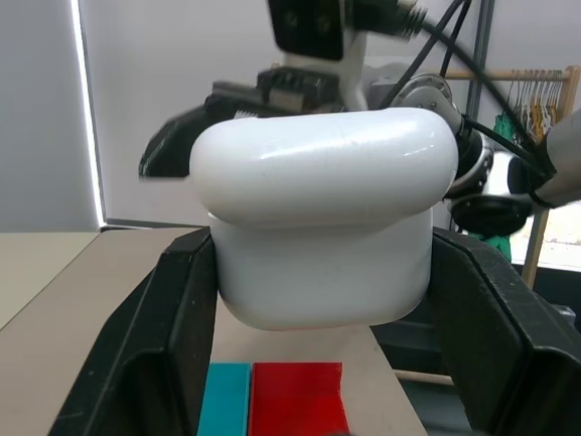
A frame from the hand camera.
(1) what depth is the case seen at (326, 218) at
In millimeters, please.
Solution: Roughly 80 mm from the viewpoint.
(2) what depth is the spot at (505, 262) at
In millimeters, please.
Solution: Roughly 75 mm from the viewpoint.
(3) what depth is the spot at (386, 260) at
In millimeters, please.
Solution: Roughly 88 mm from the viewpoint.
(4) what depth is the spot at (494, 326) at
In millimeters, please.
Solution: Roughly 65 mm from the viewpoint.
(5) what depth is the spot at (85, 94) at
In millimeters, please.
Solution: Roughly 1134 mm from the viewpoint.
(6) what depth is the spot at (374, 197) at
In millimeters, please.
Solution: Roughly 76 mm from the viewpoint.
